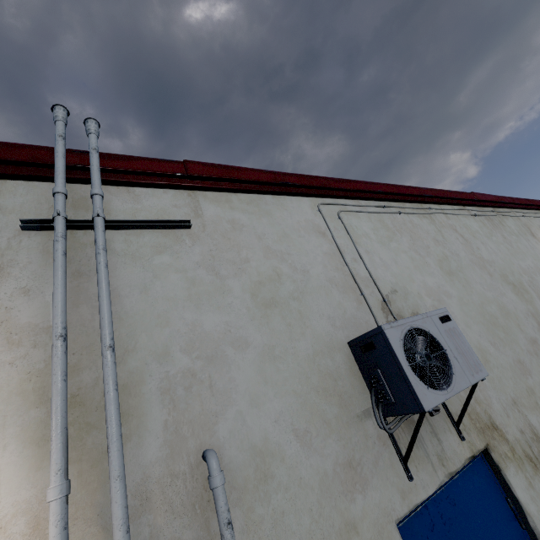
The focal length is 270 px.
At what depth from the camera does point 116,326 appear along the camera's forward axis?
5.08ft

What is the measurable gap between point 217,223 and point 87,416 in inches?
59.5

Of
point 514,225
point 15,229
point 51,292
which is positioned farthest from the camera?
point 514,225

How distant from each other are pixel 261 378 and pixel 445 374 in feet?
3.93

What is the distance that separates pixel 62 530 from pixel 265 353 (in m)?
1.17

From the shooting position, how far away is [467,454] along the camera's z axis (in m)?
2.02

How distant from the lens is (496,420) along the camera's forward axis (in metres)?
2.31

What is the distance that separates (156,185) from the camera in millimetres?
2154

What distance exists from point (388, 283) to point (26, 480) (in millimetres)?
2811

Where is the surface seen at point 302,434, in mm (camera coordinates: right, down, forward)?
(197, 1000, 1637)

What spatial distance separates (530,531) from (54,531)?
3.00 meters

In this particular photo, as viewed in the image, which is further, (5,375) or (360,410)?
(360,410)

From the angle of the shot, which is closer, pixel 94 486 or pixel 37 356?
pixel 94 486

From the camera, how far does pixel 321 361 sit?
1.95 metres

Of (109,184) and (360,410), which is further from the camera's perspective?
(109,184)

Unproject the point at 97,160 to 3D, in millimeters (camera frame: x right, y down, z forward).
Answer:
(-1246, -789, 1950)

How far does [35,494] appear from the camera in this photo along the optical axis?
111 centimetres

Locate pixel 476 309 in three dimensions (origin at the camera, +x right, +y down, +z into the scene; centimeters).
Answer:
(235, 45, 308)

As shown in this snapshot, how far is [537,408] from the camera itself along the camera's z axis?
2594 millimetres

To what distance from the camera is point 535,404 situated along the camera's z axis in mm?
2615

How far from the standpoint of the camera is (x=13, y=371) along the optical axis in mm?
1277

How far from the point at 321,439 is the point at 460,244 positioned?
343 centimetres

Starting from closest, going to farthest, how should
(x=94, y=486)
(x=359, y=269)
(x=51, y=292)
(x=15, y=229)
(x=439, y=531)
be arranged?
(x=94, y=486) → (x=51, y=292) → (x=15, y=229) → (x=439, y=531) → (x=359, y=269)
